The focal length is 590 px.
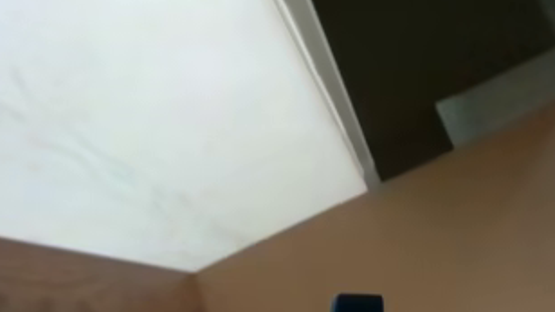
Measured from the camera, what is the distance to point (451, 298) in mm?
919

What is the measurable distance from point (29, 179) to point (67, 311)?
8.02 inches

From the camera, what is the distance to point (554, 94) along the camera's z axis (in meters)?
1.018

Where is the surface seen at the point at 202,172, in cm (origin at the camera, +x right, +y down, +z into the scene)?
(-8.1, 1.9, 66.5)

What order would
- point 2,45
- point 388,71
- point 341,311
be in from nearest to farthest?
point 341,311 → point 2,45 → point 388,71

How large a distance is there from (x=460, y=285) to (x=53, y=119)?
2.277ft

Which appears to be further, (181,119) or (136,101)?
(181,119)

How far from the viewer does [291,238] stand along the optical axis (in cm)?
103.2

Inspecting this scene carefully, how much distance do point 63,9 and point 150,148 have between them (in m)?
0.216

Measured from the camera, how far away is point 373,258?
97.7 cm

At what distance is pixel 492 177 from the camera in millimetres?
949

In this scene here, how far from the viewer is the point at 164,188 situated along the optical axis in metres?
0.668

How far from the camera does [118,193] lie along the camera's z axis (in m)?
0.630

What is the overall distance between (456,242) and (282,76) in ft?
1.778

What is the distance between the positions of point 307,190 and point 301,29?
42.3 centimetres

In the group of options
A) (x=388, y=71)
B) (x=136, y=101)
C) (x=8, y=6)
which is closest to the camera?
(x=8, y=6)

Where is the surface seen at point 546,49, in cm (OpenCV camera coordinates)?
(49.2, -19.5, 104.2)

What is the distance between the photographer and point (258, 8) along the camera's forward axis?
432 mm

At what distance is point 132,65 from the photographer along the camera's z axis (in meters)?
0.439

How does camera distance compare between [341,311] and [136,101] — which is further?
[136,101]

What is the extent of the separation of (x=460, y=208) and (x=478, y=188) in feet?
0.147

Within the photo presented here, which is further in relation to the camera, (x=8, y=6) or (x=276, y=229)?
(x=276, y=229)

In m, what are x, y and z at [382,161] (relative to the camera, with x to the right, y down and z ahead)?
(0.191, 0.010, 1.043)
